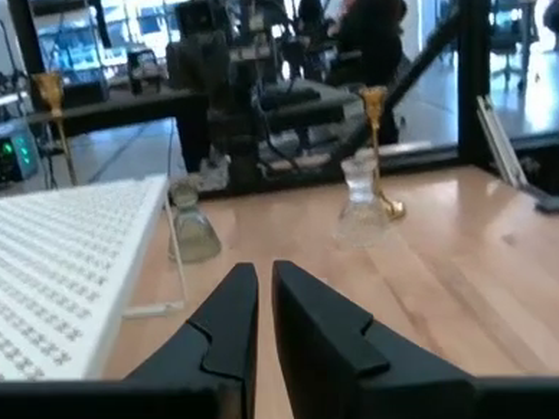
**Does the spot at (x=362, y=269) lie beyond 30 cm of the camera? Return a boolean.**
True

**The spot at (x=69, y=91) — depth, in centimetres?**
103.1 cm.

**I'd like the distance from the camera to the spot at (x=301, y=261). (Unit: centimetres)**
53.4 cm.

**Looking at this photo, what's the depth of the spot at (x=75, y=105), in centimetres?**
103.9 cm.

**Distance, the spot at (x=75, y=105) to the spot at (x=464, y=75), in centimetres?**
81.4 cm.

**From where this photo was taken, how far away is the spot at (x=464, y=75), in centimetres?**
73.5 cm.

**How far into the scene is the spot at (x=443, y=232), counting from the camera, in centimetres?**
56.8 cm.

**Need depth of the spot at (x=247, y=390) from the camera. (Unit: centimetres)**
6.5 cm.

